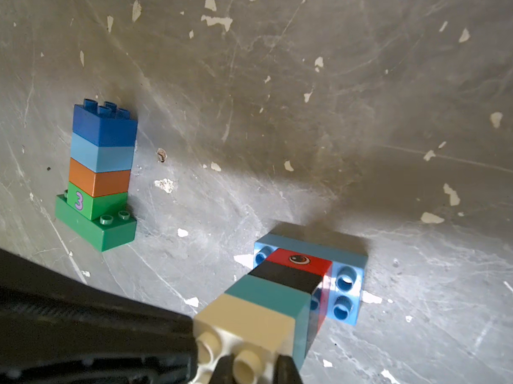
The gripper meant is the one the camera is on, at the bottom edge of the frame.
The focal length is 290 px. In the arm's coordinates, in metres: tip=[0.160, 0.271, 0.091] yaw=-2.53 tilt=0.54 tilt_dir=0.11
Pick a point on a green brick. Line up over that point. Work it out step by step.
Green brick: at (106, 236)
Spot straight below the gripper: (251, 371)
Error right in the picture ≈ -0.155 m
Error up in the picture ≈ 0.005 m
Picture right, in the arm's axes = (cos(yaw), sin(yaw)) = (cos(-2.53), sin(-2.53)) = (-0.819, -0.574)
Picture up, in the arm's axes = (-sin(yaw), cos(yaw)) = (0.574, -0.819)
Move = error right · picture right + error up · picture up = -0.155 · (-0.819, -0.574) + 0.005 · (0.574, -0.819) = (0.130, 0.085) m
Target = tip + move = (0.160, 0.271) + (0.130, 0.085) = (0.290, 0.356) m
Length of the move = √(0.130² + 0.085²) = 0.155 m
Lined up before the move (within 0.02 m)? 0.155 ≥ 0.02, so no
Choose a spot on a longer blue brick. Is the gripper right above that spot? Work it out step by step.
Longer blue brick: at (103, 159)
Spot straight below the gripper: (251, 371)
Error right in the picture ≈ -0.148 m
Error up in the picture ≈ 0.059 m
Picture right, in the arm's axes = (cos(yaw), sin(yaw)) = (cos(-2.53), sin(-2.53)) = (-0.819, -0.574)
Picture up, in the arm's axes = (-sin(yaw), cos(yaw)) = (0.574, -0.819)
Move = error right · picture right + error up · picture up = -0.148 · (-0.819, -0.574) + 0.059 · (0.574, -0.819) = (0.155, 0.037) m
Target = tip + move = (0.160, 0.271) + (0.155, 0.037) = (0.315, 0.308) m
Length of the move = √(0.155² + 0.037²) = 0.159 m
Lined up (within 0.02 m)? 0.159 ≥ 0.02, so no
